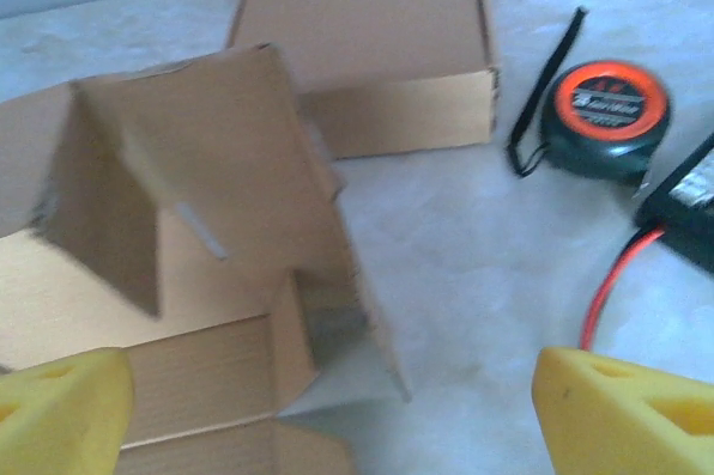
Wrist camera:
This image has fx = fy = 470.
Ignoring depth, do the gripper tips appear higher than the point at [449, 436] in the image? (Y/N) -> Y
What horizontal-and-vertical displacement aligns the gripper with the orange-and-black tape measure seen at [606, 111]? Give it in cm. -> right: 12.7 cm; up: 1.3 cm
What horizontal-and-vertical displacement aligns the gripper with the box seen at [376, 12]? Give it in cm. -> right: 2.6 cm; up: 4.9 cm
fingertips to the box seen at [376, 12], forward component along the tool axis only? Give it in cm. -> 21.5 cm
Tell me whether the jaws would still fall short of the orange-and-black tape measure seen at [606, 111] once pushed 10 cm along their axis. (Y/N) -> Y
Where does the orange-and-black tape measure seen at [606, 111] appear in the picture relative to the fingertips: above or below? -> above
